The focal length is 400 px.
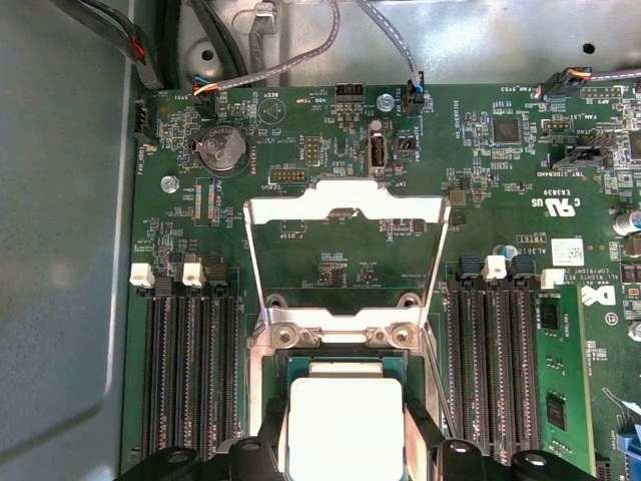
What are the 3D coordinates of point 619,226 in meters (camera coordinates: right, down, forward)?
(0.124, -0.008, 0.162)

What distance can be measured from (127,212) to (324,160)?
8.8cm

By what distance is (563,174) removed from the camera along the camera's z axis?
0.550 feet

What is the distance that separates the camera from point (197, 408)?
15.9cm

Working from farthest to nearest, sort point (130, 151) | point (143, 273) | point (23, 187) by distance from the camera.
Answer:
1. point (130, 151)
2. point (143, 273)
3. point (23, 187)

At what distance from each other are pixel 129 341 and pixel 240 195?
7.6 centimetres

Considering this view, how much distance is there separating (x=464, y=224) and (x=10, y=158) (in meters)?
0.158

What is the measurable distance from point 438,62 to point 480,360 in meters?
0.139

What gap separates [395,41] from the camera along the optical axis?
0.184 metres

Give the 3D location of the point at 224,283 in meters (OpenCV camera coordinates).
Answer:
(-0.037, 0.015, 0.154)

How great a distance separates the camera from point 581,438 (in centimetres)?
12.8

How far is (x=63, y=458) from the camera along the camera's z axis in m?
0.130

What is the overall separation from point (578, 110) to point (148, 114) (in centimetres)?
18.7

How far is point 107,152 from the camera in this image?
158 millimetres

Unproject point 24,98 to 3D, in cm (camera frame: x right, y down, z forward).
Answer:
(-8.7, -4.3, 11.5)

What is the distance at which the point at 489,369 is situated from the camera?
0.156 meters

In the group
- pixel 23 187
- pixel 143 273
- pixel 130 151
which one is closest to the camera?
pixel 23 187

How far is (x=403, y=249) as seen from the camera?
16.6 cm

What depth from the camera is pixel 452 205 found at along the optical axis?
6.54 inches

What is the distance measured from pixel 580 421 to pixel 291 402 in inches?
3.84

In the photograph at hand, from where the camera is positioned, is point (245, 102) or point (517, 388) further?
point (245, 102)

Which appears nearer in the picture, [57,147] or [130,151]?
[57,147]
